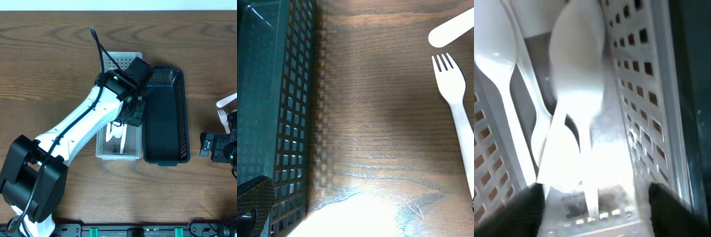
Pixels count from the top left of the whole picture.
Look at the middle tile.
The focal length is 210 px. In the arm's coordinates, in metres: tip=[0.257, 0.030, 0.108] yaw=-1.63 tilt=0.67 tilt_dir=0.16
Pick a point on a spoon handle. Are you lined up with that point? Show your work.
Spoon handle: pixel (466, 23)
Where the gripper would land, going straight down: (391, 179)
Gap right in the image: about 0.082 m
Gap up in the image: about 0.162 m
Image right, in the arm's axes = (cos(yaw), sin(yaw)) = (cos(-1.63), sin(-1.63)) = (-0.059, -0.998)
Image up, in the arm's axes = (-sin(yaw), cos(yaw)) = (0.998, -0.059)
Move = gap right * image right + gap up * image up = 0.082 * (-0.059, -0.998) + 0.162 * (0.998, -0.059) = (0.157, -0.091) m
Goal = tip + move = (0.257, 0.030) + (0.157, -0.091) = (0.414, -0.061) m
Distance to move = sqrt(0.157^2 + (-0.091)^2) = 0.181 m
Lined up (within 0.02 m)? 0.181 >= 0.02, so no
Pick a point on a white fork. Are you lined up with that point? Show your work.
White fork: pixel (459, 112)
Where the gripper would land, going straight down: (391, 179)
Gap right in the image: about 0.068 m
Gap up in the image: about 0.065 m
Image right, in the arm's axes = (cos(yaw), sin(yaw)) = (cos(-1.63), sin(-1.63)) = (-0.059, -0.998)
Image up, in the arm's axes = (-sin(yaw), cos(yaw)) = (0.998, -0.059)
Move = gap right * image right + gap up * image up = 0.068 * (-0.059, -0.998) + 0.065 * (0.998, -0.059) = (0.061, -0.072) m
Goal = tip + move = (0.257, 0.030) + (0.061, -0.072) = (0.318, -0.042) m
Distance to move = sqrt(0.061^2 + (-0.072)^2) = 0.094 m
Lined up (within 0.02 m)? 0.094 >= 0.02, so no
